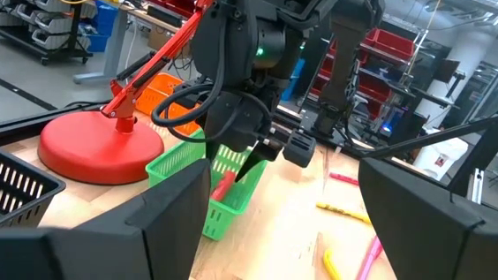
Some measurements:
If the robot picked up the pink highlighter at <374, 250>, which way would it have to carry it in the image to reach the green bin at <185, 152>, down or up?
Up.

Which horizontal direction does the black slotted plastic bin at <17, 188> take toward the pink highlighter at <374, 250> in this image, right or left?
Right.

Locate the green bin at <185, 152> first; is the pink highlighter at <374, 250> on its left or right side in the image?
Right.

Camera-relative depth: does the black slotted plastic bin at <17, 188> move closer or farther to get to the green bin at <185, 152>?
Farther.

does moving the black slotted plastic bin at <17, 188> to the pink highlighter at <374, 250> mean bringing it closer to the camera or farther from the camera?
Farther.

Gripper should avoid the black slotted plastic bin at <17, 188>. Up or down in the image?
Up.

